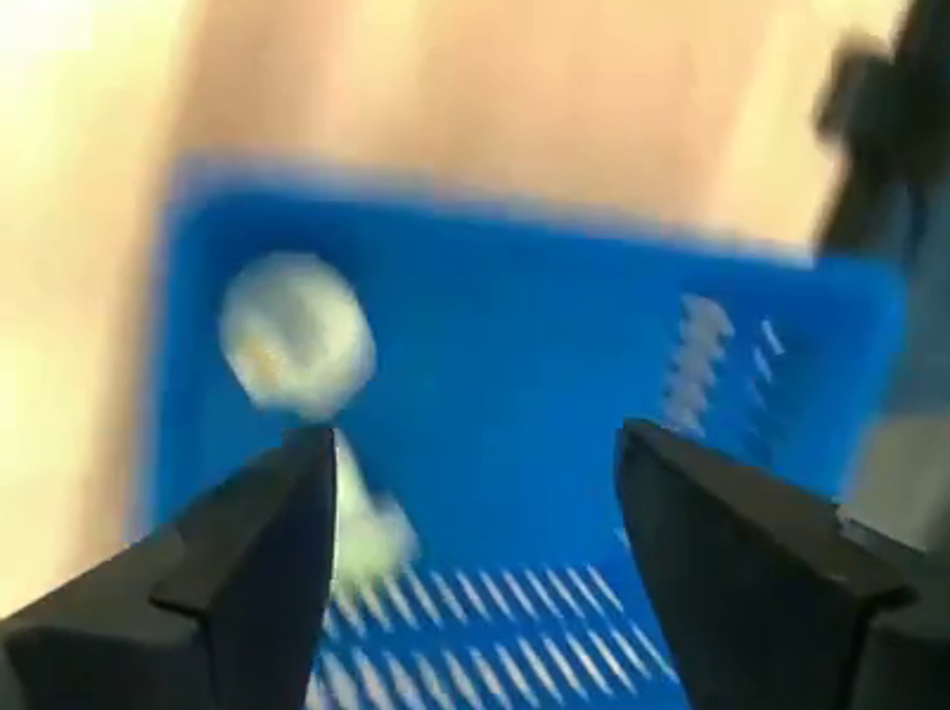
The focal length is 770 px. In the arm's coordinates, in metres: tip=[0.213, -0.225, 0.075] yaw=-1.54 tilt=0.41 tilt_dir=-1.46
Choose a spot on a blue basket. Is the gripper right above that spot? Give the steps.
Blue basket: pixel (586, 420)
Going straight down, the gripper lands at: (344, 347)
Offset right in the image ≈ 0.075 m
Offset up in the image ≈ -0.037 m
Image right, in the arm's axes = (cos(yaw), sin(yaw)) = (cos(-1.54), sin(-1.54)) = (0.031, -1.000)
Image up, in the arm's axes = (-sin(yaw), cos(yaw)) = (1.000, 0.031)
Move = offset right × image right + offset up × image up = 0.075 × (0.031, -1.000) + (-0.037) × (1.000, 0.031) = (-0.035, -0.076) m
New position = tip + move = (0.213, -0.225) + (-0.035, -0.076) = (0.178, -0.301) m
Distance to move = √((-0.035)² + (-0.076)²) = 0.084 m
Lined up (within 0.02 m)? 0.084 ≥ 0.02, so no
